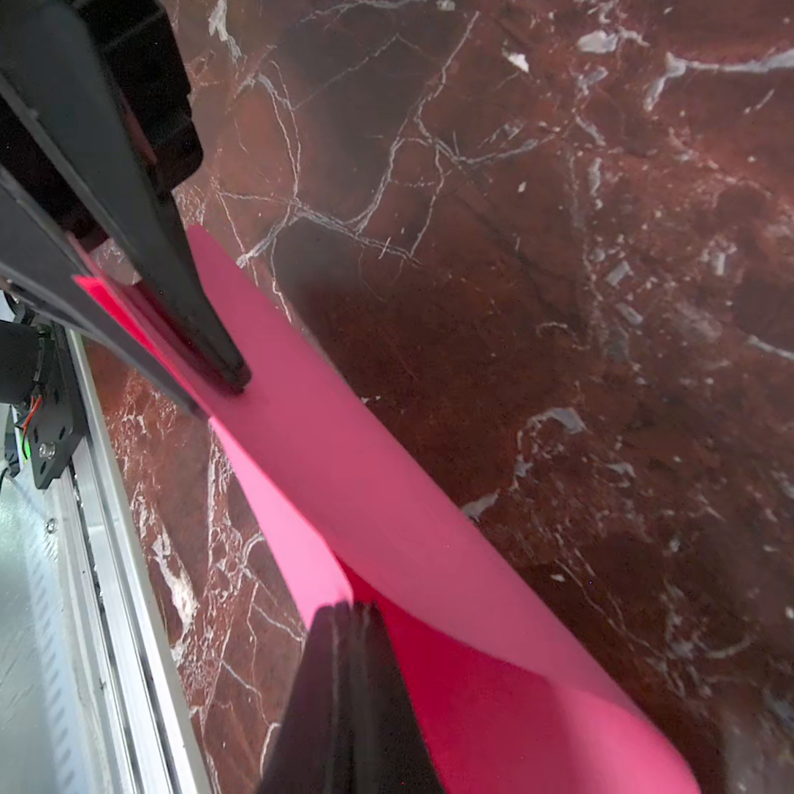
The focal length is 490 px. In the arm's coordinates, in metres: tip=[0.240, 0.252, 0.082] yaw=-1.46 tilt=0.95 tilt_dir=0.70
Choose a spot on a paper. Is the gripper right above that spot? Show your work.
Paper: at (372, 499)
Going straight down, the gripper lands at: (497, 583)
Error right in the picture ≈ -0.002 m
Error up in the picture ≈ 0.022 m
Picture right, in the arm's axes = (cos(yaw), sin(yaw)) = (cos(-1.46), sin(-1.46)) = (0.111, -0.994)
Picture up, in the arm's axes = (-sin(yaw), cos(yaw)) = (0.994, 0.111)
Move = error right × picture right + error up × picture up = -0.002 × (0.111, -0.994) + 0.022 × (0.994, 0.111) = (0.022, 0.004) m
Target = tip + move = (0.240, 0.252) + (0.022, 0.004) = (0.262, 0.256) m
Distance to move = √(0.022² + 0.004²) = 0.022 m
Lined up (within 0.02 m)? 0.022 ≥ 0.02, so no
